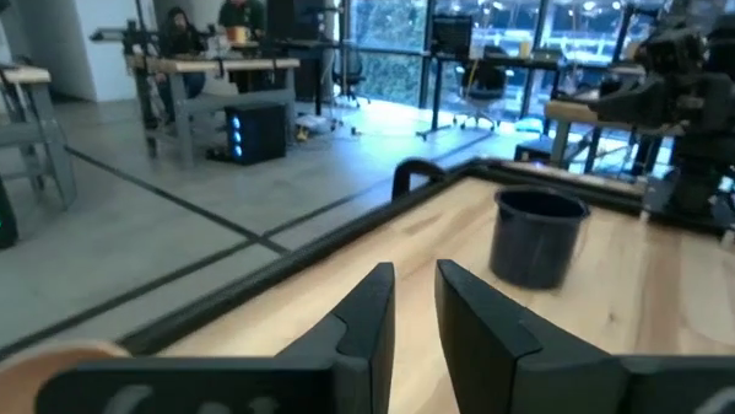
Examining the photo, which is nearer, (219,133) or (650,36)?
(650,36)

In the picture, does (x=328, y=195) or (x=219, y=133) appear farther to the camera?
(x=219, y=133)

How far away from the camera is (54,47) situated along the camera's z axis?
16.756 ft

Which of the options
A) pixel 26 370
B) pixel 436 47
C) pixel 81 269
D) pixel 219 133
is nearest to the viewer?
pixel 26 370

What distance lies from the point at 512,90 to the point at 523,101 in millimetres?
188

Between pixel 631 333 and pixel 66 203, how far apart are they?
3204 millimetres

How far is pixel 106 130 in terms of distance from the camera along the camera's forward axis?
175.04 inches

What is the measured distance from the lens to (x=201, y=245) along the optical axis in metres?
2.231

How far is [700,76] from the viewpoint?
446 mm

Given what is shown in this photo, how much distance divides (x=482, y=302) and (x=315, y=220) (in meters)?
2.510

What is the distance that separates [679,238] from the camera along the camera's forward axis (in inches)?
22.44

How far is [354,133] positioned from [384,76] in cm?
126.9

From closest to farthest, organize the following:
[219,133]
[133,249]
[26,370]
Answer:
[26,370], [133,249], [219,133]

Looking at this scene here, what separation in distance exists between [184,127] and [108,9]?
9.751ft

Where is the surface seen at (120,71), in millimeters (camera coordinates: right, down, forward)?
(-3249, -1779, 5268)

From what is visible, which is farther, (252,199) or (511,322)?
(252,199)

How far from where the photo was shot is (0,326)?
1.591m

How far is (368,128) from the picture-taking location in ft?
16.365

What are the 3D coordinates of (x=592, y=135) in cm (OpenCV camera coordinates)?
(161.5, -51.2, 281.3)

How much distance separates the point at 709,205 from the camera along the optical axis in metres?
0.587

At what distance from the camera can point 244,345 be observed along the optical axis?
34.4 centimetres

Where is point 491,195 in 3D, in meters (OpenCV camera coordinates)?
(0.220, -0.020, 0.703)

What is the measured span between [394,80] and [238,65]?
2.796m
